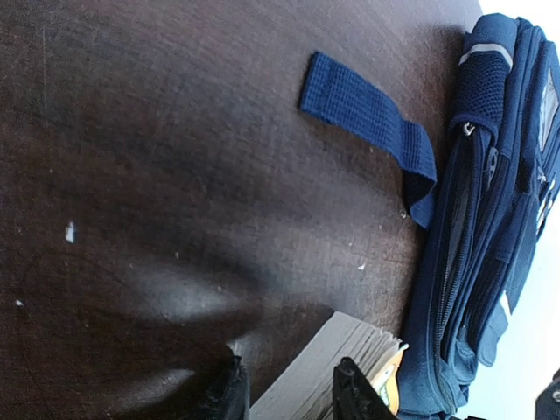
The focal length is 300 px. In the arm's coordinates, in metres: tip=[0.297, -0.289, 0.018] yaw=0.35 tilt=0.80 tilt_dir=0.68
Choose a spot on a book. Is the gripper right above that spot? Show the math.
Book: pixel (300, 395)
Where the gripper would land: (265, 354)
Offset right in the image ≈ 0.007 m
Offset up in the image ≈ -0.019 m
Image right, in the arm's axes = (cos(yaw), sin(yaw)) = (cos(0.35), sin(0.35)) = (0.939, 0.343)
Image up, in the arm's axes = (-sin(yaw), cos(yaw)) = (-0.343, 0.939)
Move = offset right × image right + offset up × image up = 0.007 × (0.939, 0.343) + (-0.019) × (-0.343, 0.939) = (0.013, -0.015) m
Target = tip + move = (0.297, -0.289) + (0.013, -0.015) = (0.310, -0.304) m
Distance to move = √(0.013² + (-0.015)²) = 0.01985 m
Lined up (within 0.02 m)? 0.01985 < 0.02, so yes
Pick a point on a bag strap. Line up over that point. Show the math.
Bag strap: pixel (337, 96)
Where the gripper would land: (265, 354)
Offset right in the image ≈ 0.031 m
Offset up in the image ≈ 0.095 m
Image right, in the arm's axes = (cos(yaw), sin(yaw)) = (cos(0.35), sin(0.35)) = (0.939, 0.343)
Image up, in the arm's axes = (-sin(yaw), cos(yaw)) = (-0.343, 0.939)
Move = offset right × image right + offset up × image up = 0.031 × (0.939, 0.343) + 0.095 × (-0.343, 0.939) = (-0.003, 0.100) m
Target = tip + move = (0.297, -0.289) + (-0.003, 0.100) = (0.294, -0.189) m
Distance to move = √((-0.003)² + 0.100²) = 0.100 m
Lined up before the move (within 0.02 m)? 0.100 ≥ 0.02, so no
